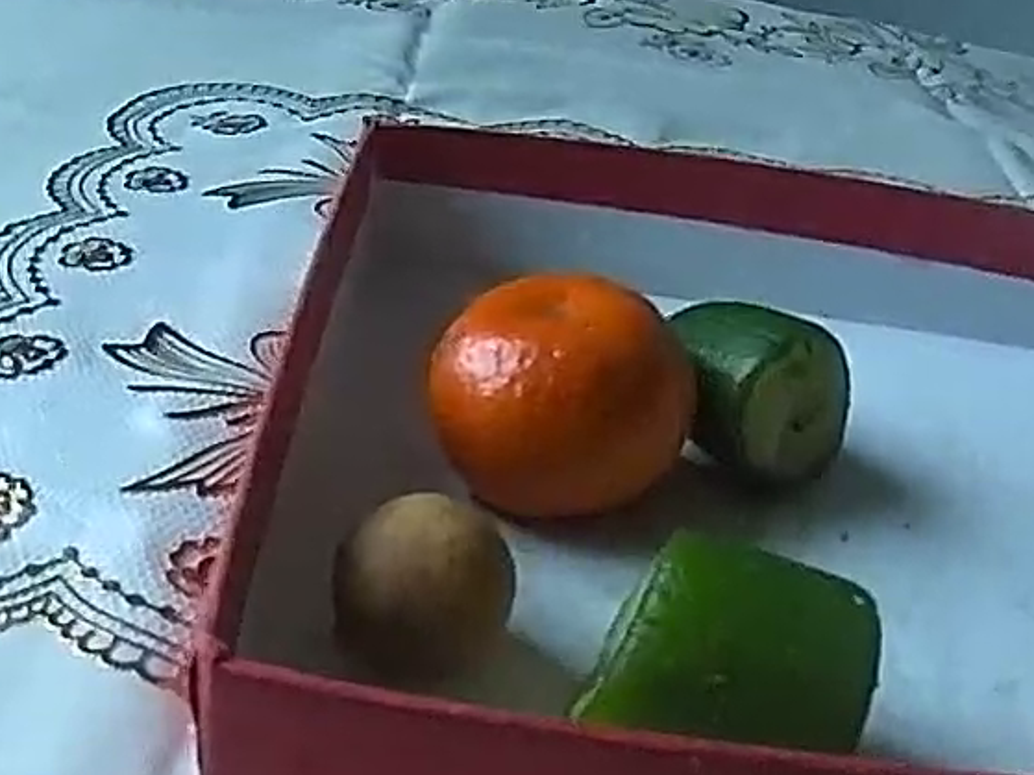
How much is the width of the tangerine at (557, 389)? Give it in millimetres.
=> 44
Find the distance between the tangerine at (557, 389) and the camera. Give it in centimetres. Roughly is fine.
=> 21
